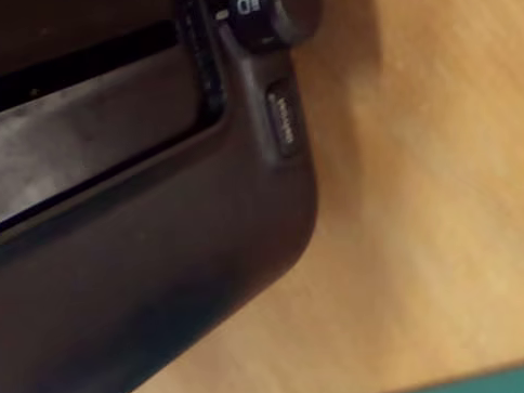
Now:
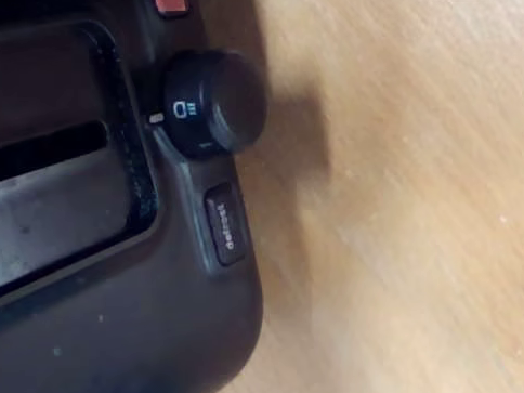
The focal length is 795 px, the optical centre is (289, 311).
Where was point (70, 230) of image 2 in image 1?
[148, 124]
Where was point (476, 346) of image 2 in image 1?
[521, 230]
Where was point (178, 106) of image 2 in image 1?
[242, 2]
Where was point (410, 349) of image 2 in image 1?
[457, 236]
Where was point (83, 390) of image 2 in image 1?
[165, 273]
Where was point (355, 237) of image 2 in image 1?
[404, 130]
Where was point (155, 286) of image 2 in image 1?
[222, 178]
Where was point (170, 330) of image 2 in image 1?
[237, 220]
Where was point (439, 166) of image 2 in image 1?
[487, 55]
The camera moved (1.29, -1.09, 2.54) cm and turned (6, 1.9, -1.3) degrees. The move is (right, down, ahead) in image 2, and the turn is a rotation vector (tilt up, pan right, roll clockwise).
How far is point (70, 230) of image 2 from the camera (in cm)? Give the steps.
In image 1: (148, 124)
Lens distortion: small
Without the rotation = (148, 124) rotated by (-6, -1.9, 1.3) degrees = (127, 206)
Parallax in x = 127 - 70 = 57 px
Pixels from centre = 127 - 289 = -162 px
Depth = (focal length * move right - pixels from centre * move ahead) / parallax = (795 * 1.29 - (-162) * 2.54) / 57 = (1025.55 - (-411.48)) / 57 = 1437.03 / 57 = 25.2 cm
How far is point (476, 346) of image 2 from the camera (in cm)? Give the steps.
In image 1: (521, 230)
Lens distortion: small
Without the rotation = (521, 230) rotated by (-6, -1.9, 1.3) degrees = (492, 319)
Parallax in y = 319 - 346 = -27 px
Pixels from centre = 319 - 311 = 8 px
Depth = (focal length * move down - pixels from centre * move ahead) / parallax = (795 * (-1.09) - 8 * 2.54) / (-27) = (-866.55 - 20.32) / (-27) = -886.87 / (-27) = 32.8 cm
